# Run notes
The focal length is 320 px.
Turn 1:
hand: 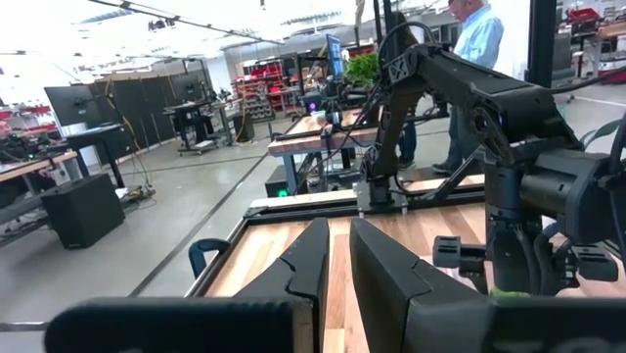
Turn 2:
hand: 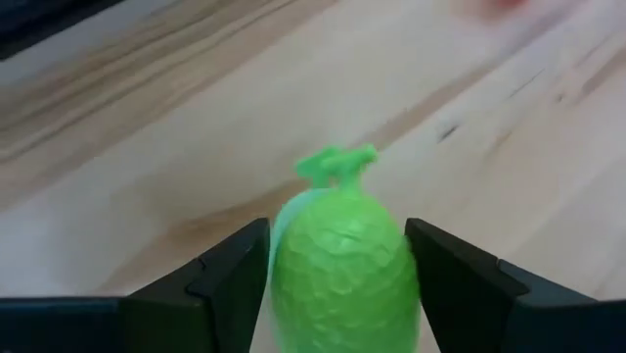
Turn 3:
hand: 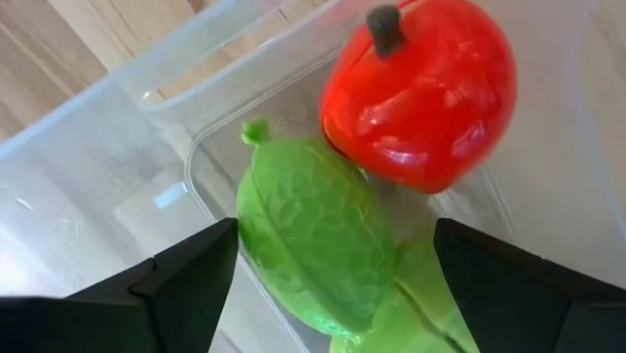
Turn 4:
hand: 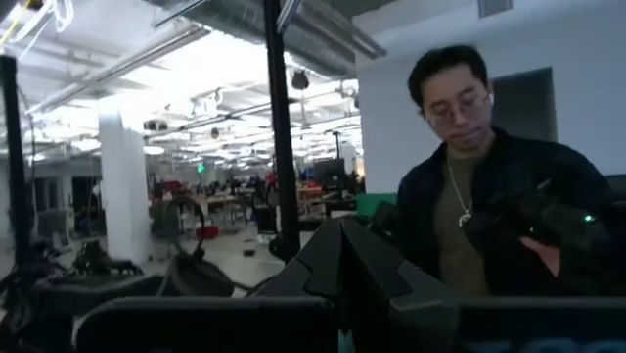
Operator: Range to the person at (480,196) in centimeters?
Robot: Maybe 68.2 cm.
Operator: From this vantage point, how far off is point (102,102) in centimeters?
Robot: Depth: 409.1 cm.
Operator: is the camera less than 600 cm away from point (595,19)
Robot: Yep.
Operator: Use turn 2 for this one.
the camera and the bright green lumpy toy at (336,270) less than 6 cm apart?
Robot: Nope.
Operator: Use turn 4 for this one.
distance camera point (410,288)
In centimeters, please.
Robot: Close to 6.1 cm.
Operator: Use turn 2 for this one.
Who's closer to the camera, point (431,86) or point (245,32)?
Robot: It's point (245,32).
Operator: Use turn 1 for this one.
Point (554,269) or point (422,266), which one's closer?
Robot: Point (422,266).
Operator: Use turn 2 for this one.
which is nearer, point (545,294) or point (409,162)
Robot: The nearer one is point (545,294).
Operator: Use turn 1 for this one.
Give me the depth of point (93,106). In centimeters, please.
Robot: I'd say 352.5 cm.
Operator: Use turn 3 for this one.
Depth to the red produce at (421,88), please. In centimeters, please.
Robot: I'd estimate 8.8 cm.
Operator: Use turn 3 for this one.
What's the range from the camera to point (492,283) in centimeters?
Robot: The camera is 7.9 cm from point (492,283).
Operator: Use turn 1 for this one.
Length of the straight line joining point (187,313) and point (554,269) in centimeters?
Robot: I'd say 39.4 cm.
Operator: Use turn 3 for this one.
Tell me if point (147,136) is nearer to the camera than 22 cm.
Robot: Yep.
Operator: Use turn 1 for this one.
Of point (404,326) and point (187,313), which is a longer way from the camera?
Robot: Point (404,326) sits farther back.
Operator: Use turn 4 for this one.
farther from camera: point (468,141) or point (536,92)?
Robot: Probably point (536,92).
